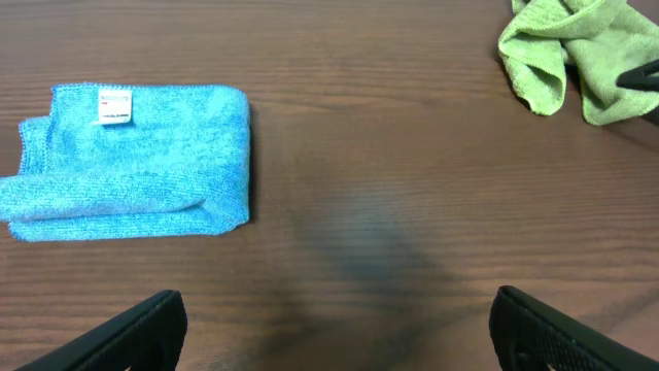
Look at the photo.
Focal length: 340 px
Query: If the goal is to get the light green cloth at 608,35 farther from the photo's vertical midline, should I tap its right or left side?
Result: left
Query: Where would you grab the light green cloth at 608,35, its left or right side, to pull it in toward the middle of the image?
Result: left
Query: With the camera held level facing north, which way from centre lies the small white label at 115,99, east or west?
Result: west
